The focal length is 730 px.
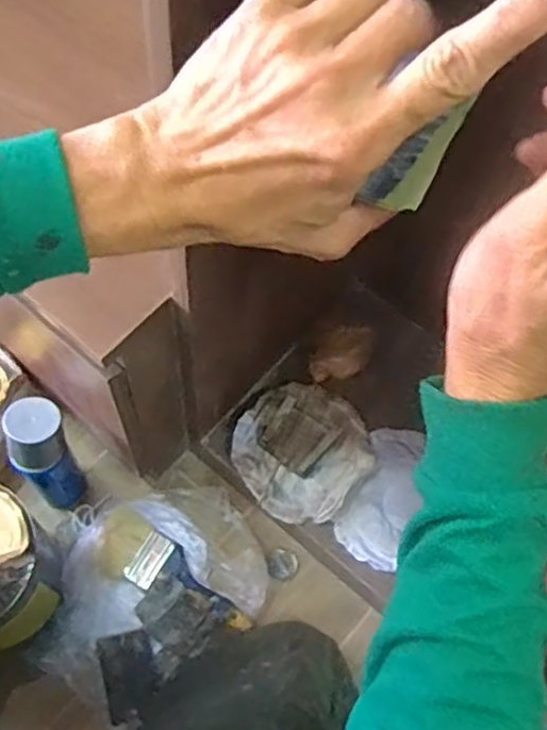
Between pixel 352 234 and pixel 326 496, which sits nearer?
pixel 352 234

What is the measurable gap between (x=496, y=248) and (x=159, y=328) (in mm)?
461

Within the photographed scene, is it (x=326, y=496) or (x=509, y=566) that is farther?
(x=326, y=496)

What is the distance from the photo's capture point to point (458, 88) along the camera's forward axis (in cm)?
26.6

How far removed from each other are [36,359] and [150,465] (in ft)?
0.687

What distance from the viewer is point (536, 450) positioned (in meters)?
0.315

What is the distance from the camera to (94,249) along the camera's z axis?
0.308 m

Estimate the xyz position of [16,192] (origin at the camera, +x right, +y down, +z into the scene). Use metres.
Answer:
(-0.103, -0.069, 0.294)

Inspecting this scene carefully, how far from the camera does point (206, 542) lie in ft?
3.211

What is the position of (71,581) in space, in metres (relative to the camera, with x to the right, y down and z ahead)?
(-0.255, 0.273, 0.899)

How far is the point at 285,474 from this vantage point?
0.941m

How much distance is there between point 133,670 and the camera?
0.875 meters

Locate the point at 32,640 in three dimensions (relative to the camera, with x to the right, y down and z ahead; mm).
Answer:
(-302, 344, 883)

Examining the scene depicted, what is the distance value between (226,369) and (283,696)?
1.258ft

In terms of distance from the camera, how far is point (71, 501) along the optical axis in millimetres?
981

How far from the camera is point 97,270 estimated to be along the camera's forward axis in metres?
0.722

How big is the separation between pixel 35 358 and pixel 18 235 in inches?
27.80

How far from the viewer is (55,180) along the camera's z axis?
298 mm

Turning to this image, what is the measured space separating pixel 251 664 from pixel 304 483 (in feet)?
0.797

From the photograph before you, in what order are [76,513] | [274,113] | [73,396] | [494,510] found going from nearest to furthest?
[274,113] → [494,510] → [73,396] → [76,513]

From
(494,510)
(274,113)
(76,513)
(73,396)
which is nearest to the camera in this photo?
(274,113)

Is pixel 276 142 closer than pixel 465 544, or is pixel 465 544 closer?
pixel 276 142
